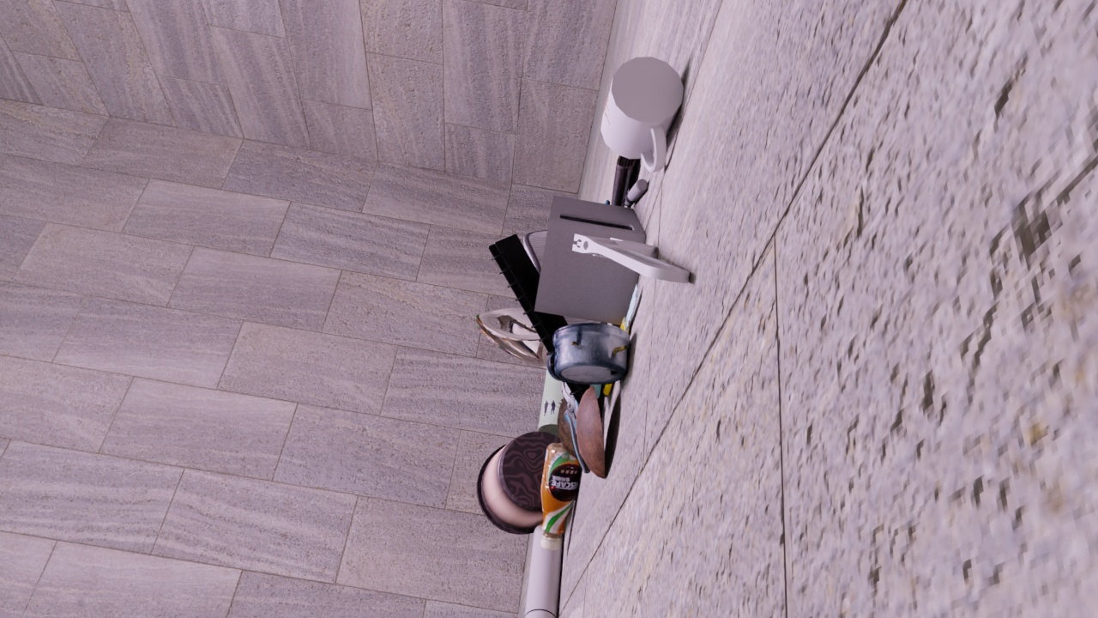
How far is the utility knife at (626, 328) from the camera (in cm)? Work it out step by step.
Opposite edges: (638, 284), (605, 397)
True size across the view: about 14.2 cm
Apparent size = sqrt((638 - 605)^2 + (397 - 284)^2) = 118 px
Focal length: about 790 px
Distance = focal length * true size / apparent size = 790 * 14.2 / 118 = 95.1 cm
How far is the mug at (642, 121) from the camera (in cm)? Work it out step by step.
Opposite edges: (656, 57), (628, 159)
True size across the view: about 11.3 cm
Apparent size = sqrt((656 - 628)^2 + (159 - 57)^2) = 106 px
Distance = focal length * true size / apparent size = 790 * 11.3 / 106 = 84.2 cm
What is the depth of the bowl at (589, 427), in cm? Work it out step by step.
Opposite edges: (589, 386), (595, 475)
True size across the view: about 10.6 cm
Apparent size = sqrt((595 - 589)^2 + (475 - 386)^2) = 89 px
Distance = focal length * true size / apparent size = 790 * 10.6 / 89 = 94.1 cm
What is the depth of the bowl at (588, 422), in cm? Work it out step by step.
Opposite edges: (589, 386), (593, 467)
True size across the view: about 11.8 cm
Apparent size = sqrt((593 - 589)^2 + (467 - 386)^2) = 81 px
Distance = focal length * true size / apparent size = 790 * 11.8 / 81 = 115.1 cm
